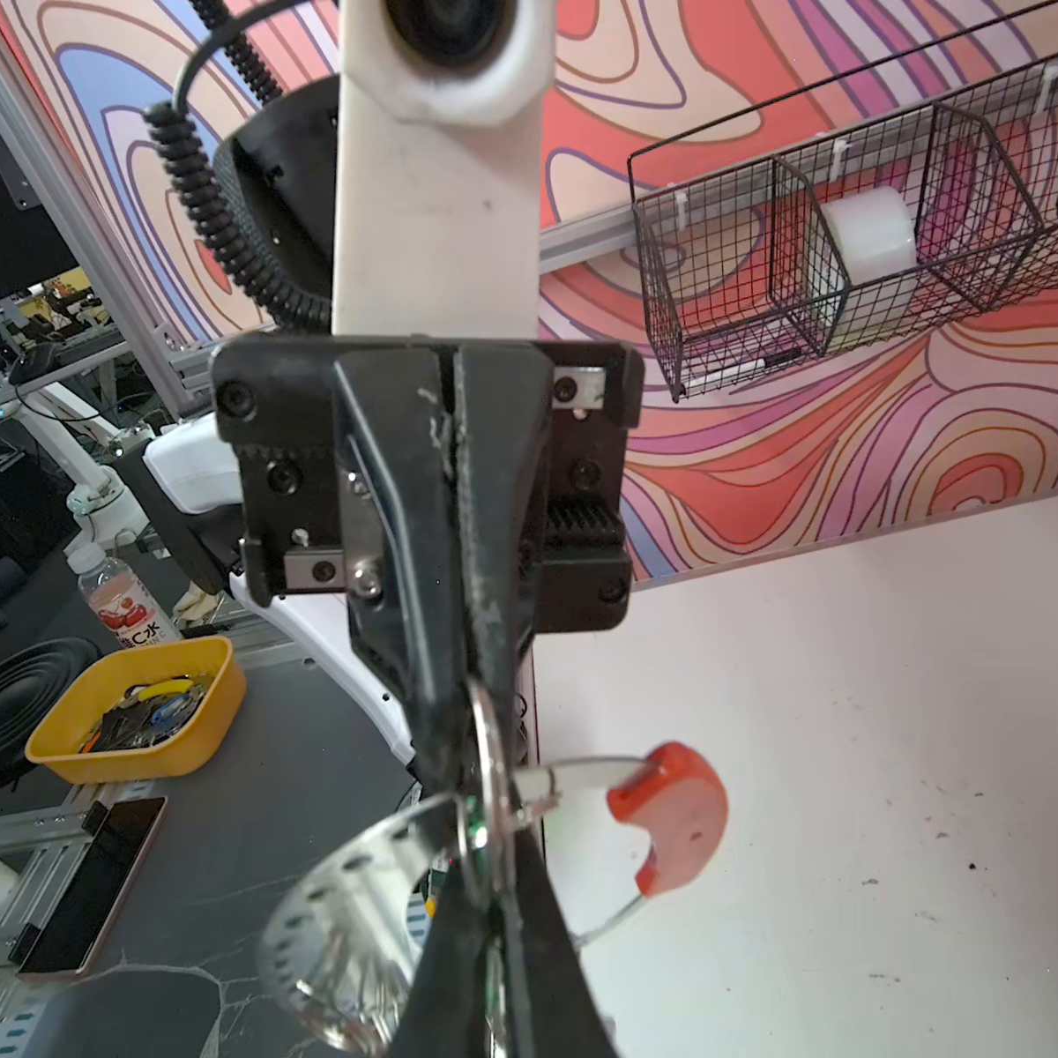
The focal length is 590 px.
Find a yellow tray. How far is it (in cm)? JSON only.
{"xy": [135, 666], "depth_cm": 79.9}
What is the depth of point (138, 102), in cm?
51.6
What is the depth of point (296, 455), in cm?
14.9
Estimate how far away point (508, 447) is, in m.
0.102
